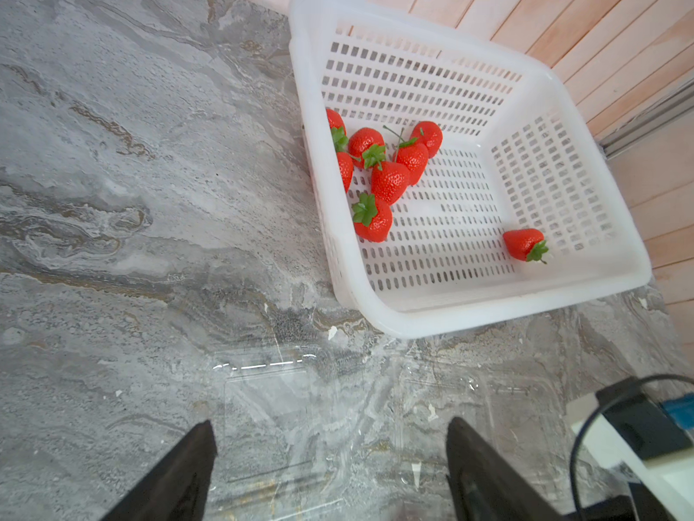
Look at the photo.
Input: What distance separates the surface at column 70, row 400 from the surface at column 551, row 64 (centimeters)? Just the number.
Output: 72.3
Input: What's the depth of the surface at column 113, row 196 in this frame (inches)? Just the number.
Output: 8.6
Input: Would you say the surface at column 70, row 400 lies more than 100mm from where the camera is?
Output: Yes.
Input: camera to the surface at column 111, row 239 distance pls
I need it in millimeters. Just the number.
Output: 207
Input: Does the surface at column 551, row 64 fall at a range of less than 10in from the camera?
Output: No.
